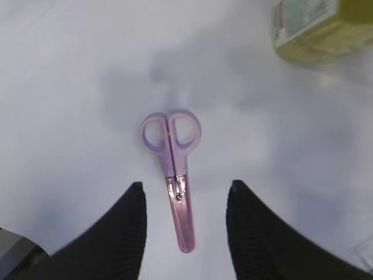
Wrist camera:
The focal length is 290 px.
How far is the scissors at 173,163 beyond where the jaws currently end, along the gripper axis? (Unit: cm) Something like 11.7 cm.
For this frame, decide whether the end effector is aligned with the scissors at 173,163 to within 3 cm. no
